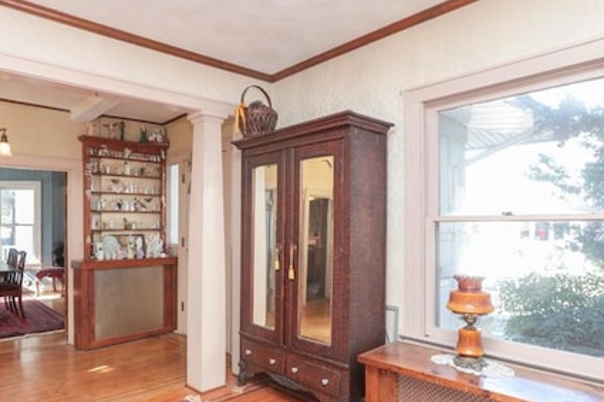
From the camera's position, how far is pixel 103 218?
4.73 metres

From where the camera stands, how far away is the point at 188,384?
3251 millimetres

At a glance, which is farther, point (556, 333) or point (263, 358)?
point (263, 358)

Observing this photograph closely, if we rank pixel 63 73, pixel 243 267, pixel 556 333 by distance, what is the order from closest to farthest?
1. pixel 556 333
2. pixel 63 73
3. pixel 243 267

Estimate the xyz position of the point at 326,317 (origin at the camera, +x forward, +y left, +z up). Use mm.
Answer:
(2626, -148, -739)

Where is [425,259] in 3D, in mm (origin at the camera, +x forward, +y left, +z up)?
(2664, -765, -371)

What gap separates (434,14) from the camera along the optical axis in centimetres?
267

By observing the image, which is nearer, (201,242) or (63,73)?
(63,73)

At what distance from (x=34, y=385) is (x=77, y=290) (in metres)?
1.26

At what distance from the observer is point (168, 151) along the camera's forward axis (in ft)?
17.0

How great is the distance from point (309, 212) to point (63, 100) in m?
3.02

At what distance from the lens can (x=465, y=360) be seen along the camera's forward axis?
217 cm

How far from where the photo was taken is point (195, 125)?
3.38 m

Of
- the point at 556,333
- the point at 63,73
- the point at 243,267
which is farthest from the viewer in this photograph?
the point at 243,267

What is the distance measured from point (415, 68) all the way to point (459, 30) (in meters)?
0.31

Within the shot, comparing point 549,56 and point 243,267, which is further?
point 243,267

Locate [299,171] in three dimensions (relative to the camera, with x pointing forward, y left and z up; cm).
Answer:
(282, 2, 19)

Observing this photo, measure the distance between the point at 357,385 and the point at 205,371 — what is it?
1272 millimetres

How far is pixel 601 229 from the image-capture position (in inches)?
82.3

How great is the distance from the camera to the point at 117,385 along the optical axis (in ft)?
10.6

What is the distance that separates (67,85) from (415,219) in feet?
7.66

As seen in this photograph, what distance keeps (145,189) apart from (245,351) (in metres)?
2.73

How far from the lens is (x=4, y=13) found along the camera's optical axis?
2425mm
